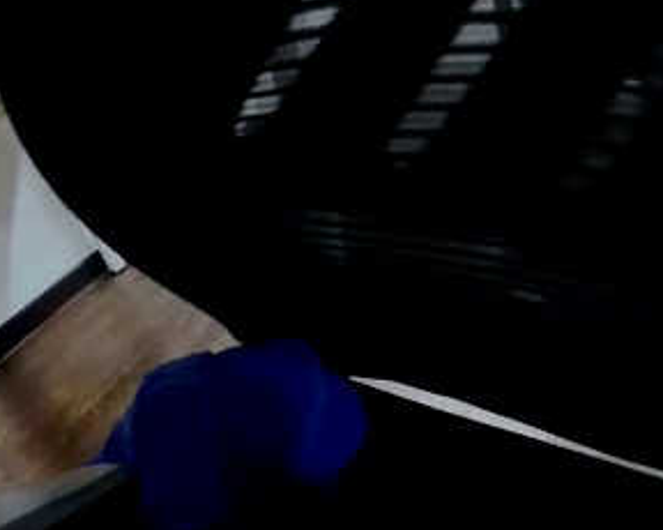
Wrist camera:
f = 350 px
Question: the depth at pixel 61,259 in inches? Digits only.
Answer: 39.2

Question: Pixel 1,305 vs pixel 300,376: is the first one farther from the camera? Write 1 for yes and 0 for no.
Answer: 1

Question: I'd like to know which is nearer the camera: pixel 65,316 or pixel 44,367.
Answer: pixel 44,367

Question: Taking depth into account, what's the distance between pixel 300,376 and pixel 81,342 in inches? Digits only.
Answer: 42.1

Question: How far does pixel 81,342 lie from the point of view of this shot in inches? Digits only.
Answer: 33.9

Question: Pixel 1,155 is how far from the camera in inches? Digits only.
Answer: 29.2

